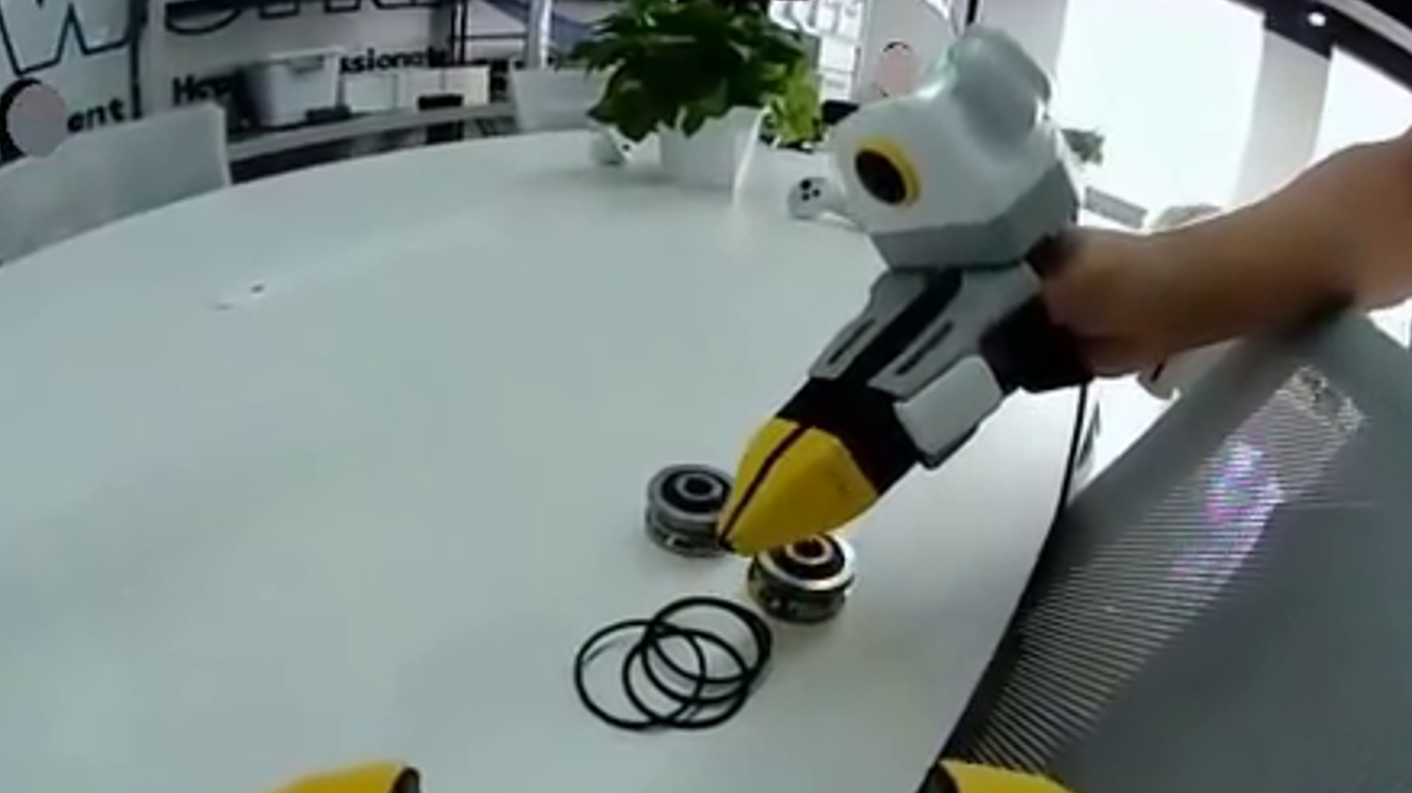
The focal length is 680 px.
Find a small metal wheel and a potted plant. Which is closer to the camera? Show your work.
Small metal wheel: pixel (797, 581), depth ≈ 25.4 cm
Potted plant: pixel (697, 69), depth ≈ 79.1 cm
Compare the depths: 25.4 < 79.1
Closer to the camera: small metal wheel
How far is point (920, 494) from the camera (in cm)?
34.1
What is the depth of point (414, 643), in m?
0.23
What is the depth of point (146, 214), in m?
0.72
